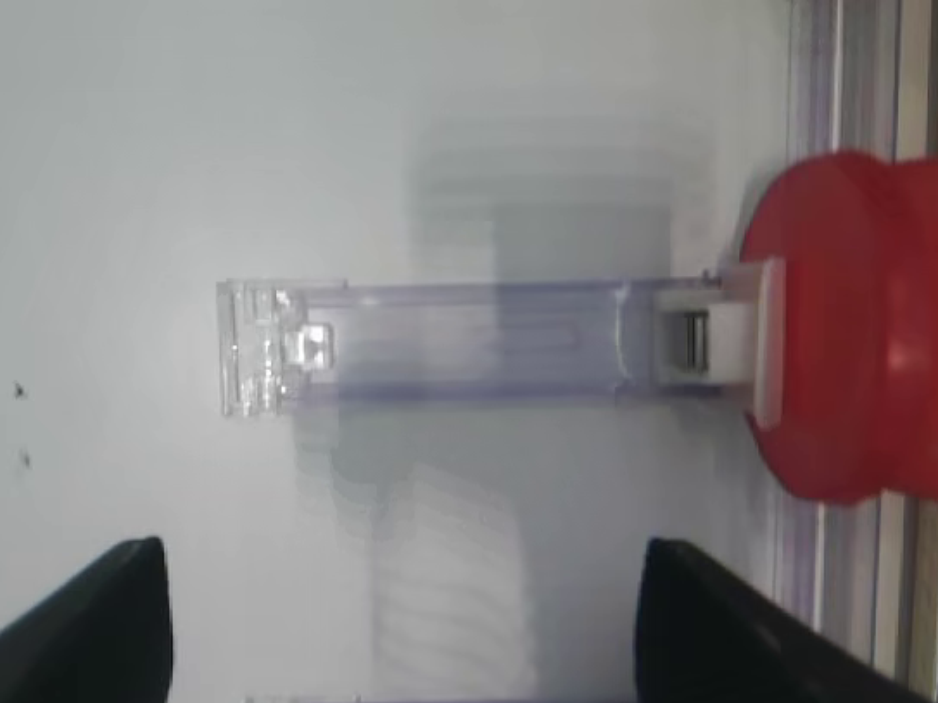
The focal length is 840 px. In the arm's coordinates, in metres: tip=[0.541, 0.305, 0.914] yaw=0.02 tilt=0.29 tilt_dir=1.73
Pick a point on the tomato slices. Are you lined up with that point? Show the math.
Tomato slices: at (852, 329)
Spot straight below the gripper: (412, 428)
Offset right in the image ≈ 0.094 m
Offset up in the image ≈ 0.032 m
Image right, in the arm's axes = (cos(yaw), sin(yaw)) = (cos(0.02), sin(0.02)) = (1.000, 0.020)
Image up, in the arm's axes = (-sin(yaw), cos(yaw)) = (-0.020, 1.000)
Move = offset right × image right + offset up × image up = 0.094 × (1.000, 0.020) + 0.032 × (-0.020, 1.000) = (0.093, 0.034) m
Goal = tip + move = (0.541, 0.305) + (0.093, 0.034) = (0.634, 0.339) m
Distance to move = √(0.093² + 0.034²) = 0.099 m
Lined up (within 0.02 m)? 0.099 ≥ 0.02, so no
